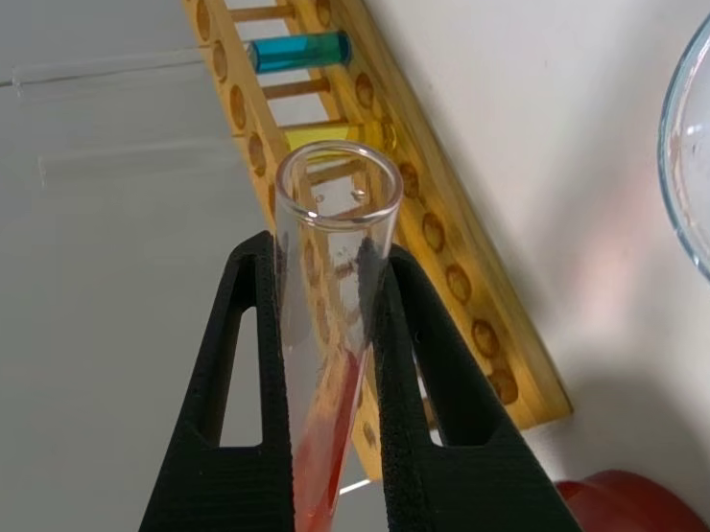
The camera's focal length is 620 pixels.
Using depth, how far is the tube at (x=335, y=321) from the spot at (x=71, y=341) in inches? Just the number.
14.7
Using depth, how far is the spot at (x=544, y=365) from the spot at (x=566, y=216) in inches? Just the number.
2.7
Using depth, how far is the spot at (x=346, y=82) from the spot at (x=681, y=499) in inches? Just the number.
9.9
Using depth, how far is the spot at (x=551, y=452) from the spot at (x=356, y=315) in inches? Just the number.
8.6
